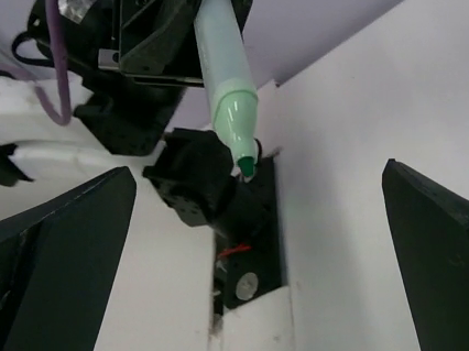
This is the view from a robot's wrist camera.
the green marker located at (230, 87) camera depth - 15.1 cm
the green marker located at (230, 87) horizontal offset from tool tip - left 0.9 cm
